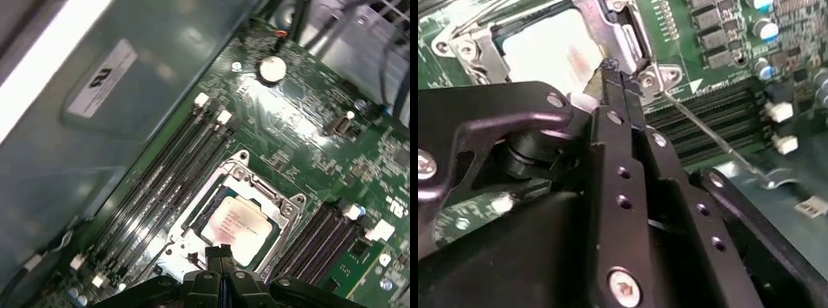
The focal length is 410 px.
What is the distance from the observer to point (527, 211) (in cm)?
7.8

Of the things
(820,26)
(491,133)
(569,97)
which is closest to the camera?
(491,133)

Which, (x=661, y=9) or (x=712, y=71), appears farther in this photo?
(x=712, y=71)

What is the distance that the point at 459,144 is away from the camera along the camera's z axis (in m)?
0.080

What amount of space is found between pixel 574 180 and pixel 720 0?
11.7cm

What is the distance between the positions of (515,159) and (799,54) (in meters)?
0.151

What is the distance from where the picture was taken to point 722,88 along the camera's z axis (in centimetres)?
20.2

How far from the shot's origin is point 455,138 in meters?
0.078

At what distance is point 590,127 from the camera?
0.114 metres

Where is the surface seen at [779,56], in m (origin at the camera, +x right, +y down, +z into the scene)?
(0.072, -0.046, 0.193)

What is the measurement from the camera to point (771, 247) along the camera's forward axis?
0.342 ft

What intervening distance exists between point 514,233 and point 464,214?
18.6 centimetres

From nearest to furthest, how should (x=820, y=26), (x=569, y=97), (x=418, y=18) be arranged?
1. (x=569, y=97)
2. (x=418, y=18)
3. (x=820, y=26)

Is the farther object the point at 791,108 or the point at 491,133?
the point at 791,108

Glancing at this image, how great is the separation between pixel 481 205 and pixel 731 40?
16.4 cm

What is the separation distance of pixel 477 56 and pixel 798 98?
158mm

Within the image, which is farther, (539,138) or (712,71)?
(712,71)

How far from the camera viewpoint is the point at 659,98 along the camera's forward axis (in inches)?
7.97

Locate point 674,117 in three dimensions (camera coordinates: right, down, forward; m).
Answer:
(0.026, -0.019, 0.208)

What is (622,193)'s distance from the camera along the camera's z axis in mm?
86

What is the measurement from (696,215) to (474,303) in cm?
5.2

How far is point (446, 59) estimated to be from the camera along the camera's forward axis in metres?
0.180

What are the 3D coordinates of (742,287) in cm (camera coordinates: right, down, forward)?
(2.2, 2.4, 7.9)
